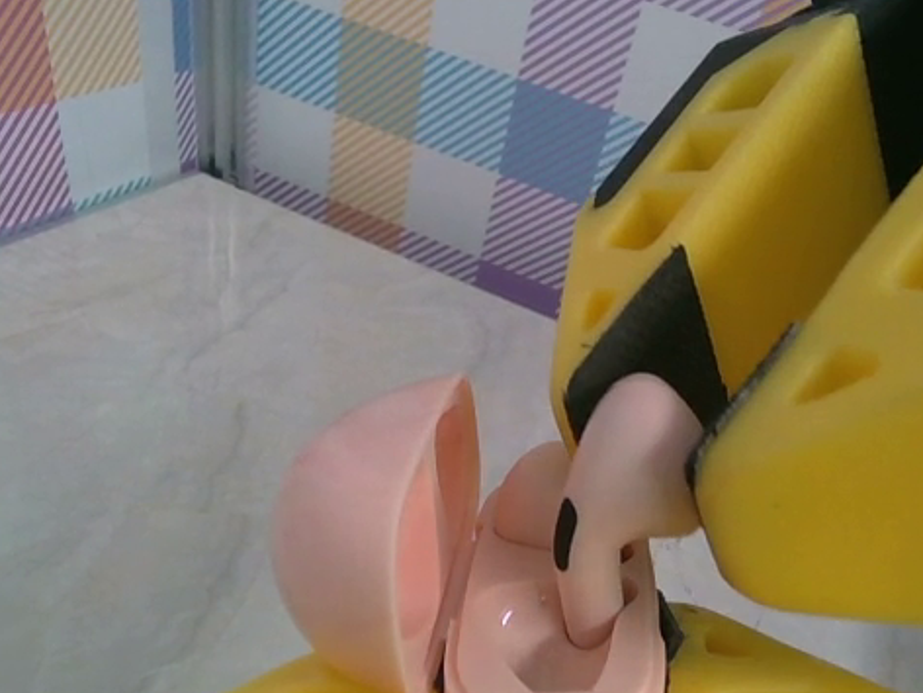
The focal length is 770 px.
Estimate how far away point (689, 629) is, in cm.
8.0
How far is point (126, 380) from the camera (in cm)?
48.2
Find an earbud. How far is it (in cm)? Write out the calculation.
Position in the image: (628, 494)
Endpoints: (602, 641), (658, 381)
Apparent size = √((658 - 602)² + (641 - 381)²) = 266 px
Physical size ≈ 2.6 cm
Depth = focal length · physical size / apparent size = 770 · 2.6 / 266 = 7.5 cm
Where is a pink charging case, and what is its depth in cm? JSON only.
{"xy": [394, 572], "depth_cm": 6.5}
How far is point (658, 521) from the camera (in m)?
0.071
